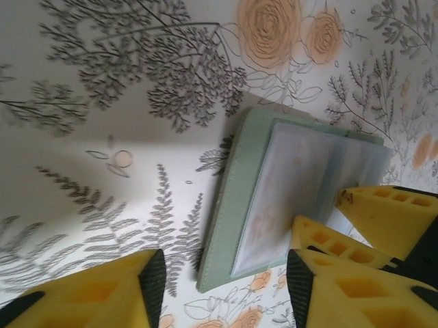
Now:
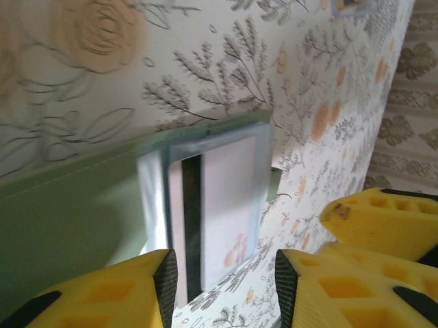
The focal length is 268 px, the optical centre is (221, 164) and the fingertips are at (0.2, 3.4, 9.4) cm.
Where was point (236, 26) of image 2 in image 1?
[384, 54]
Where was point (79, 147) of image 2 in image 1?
[294, 102]
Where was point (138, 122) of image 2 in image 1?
[321, 99]
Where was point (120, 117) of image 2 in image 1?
[315, 92]
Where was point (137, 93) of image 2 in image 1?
[326, 81]
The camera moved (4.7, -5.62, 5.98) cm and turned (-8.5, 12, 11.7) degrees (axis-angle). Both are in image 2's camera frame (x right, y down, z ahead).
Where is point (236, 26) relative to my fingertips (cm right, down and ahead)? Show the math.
In image 1: (384, 54)
Lens distortion: small
With the camera's turn undone = (384, 54) rotated by (8.5, -12, -11.7) degrees = (296, -9)
Disparity in x = 296 - 236 = 60 px
Pixels from centre = 296 - 221 = 75 px
Depth = (focal length * move right - pixels from centre * move ahead) / disparity = (268 * 4.7 - 75 * 5.98) / 60 = (1259.6 - 448.5) / 60 = 811.1 / 60 = 13.5 cm
Right of the camera = (x - centre x) * depth / focal length = (236 - 221) * 13.5 / 268 = 0.8 cm
Down from the camera = (y - centre y) * depth / focal length = (26 - 164) * 13.5 / 268 = -7.0 cm
From the fingertips = (right, down, depth) - fingertips = (0.8, -7.0, 13.5) - (0.2, 3.4, 9.4) = (0.6, -10.4, 4.1) cm
Between the fingers? no
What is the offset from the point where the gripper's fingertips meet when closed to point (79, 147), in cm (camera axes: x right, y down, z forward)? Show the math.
In image 1: (294, 102)
Lens distortion: small
With the camera's turn undone = (294, 102) rotated by (8.5, -12, -11.7) degrees = (220, 53)
Disparity in x = 220 - 79 = 141 px
Pixels from centre = 220 - 221 = -1 px
Depth = (focal length * move right - pixels from centre * move ahead) / disparity = (268 * 4.7 - (-1) * 5.98) / 141 = (1259.6 - (-5.98)) / 141 = 1265.58 / 141 = 9.0 cm
Right of the camera = (x - centre x) * depth / focal length = (79 - 221) * 9.0 / 268 = -4.8 cm
Down from the camera = (y - centre y) * depth / focal length = (147 - 164) * 9.0 / 268 = -0.6 cm
From the fingertips = (right, down, depth) - fingertips = (-4.8, -0.6, 9.0) - (0.2, 3.4, 9.4) = (-5.0, -4.0, -0.4) cm
Between the fingers? no
